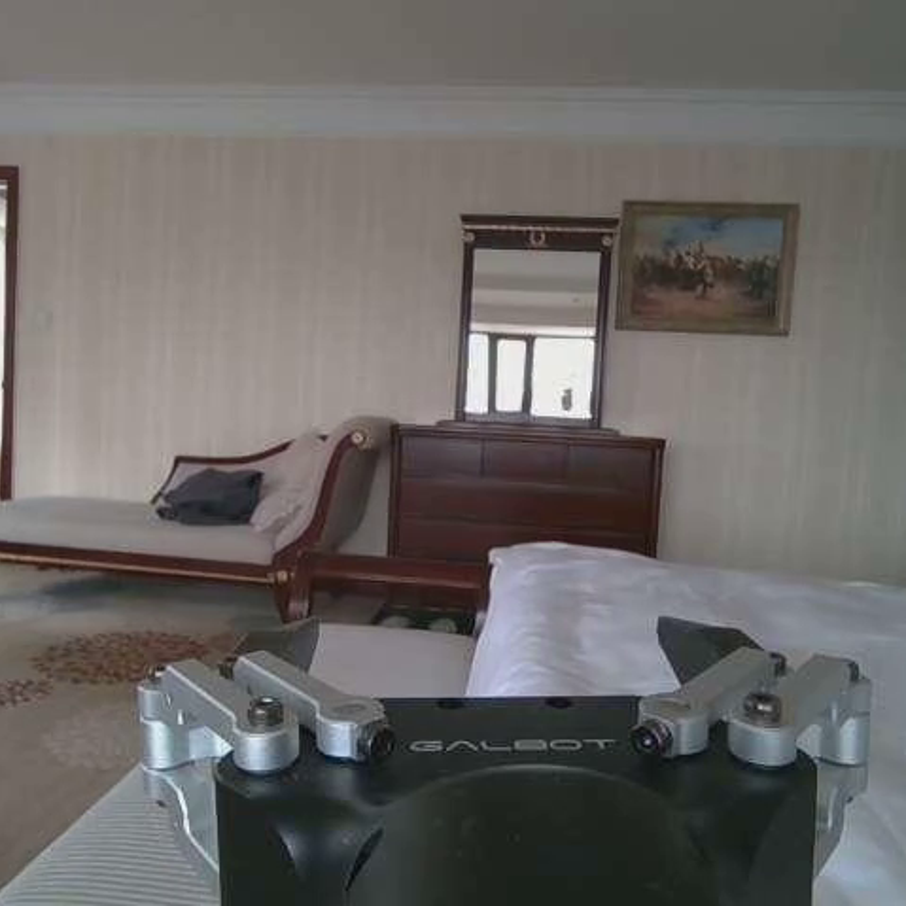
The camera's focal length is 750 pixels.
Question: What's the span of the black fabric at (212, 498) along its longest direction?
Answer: 42cm.

